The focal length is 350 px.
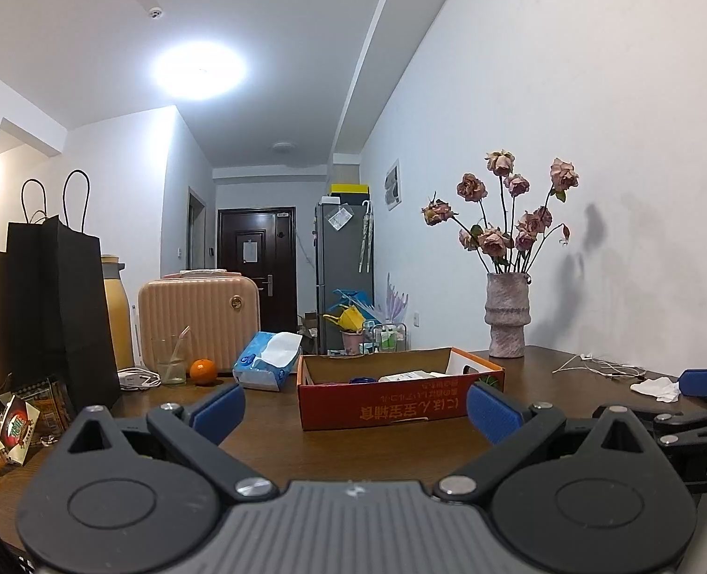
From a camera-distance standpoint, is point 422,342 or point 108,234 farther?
point 108,234

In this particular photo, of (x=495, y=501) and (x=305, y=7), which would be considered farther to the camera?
(x=305, y=7)

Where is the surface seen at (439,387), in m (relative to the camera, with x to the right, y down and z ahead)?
(0.129, 0.150, 0.497)

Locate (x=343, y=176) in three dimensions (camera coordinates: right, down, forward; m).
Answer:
(-0.120, -1.349, 4.095)

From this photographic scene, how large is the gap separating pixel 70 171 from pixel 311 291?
12.024 feet

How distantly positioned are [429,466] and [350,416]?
0.16 meters

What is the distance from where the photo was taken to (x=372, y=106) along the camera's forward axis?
9.432ft

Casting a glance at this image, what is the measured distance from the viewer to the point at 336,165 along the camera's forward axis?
408.6 cm

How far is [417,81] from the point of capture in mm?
2024

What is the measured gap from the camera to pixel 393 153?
2689 mm

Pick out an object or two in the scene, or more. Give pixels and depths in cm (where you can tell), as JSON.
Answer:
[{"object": "grey fridge", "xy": [344, 273], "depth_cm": 345.5}, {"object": "round ceiling light", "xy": [199, 70], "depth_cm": 225.2}, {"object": "peach suitcase", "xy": [198, 322], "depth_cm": 76.0}, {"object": "yellow flask", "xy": [116, 310], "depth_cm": 73.9}, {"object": "glass", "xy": [170, 359]}, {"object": "tissue pack", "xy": [266, 362], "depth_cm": 65.2}]

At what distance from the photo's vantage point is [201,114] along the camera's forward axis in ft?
9.85

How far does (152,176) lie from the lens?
8.742ft

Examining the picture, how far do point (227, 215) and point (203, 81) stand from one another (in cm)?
266.7

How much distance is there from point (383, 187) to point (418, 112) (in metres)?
0.98

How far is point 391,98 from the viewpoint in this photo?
2.64 m

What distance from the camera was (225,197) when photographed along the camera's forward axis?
4.89 metres

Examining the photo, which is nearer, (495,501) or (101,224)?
(495,501)
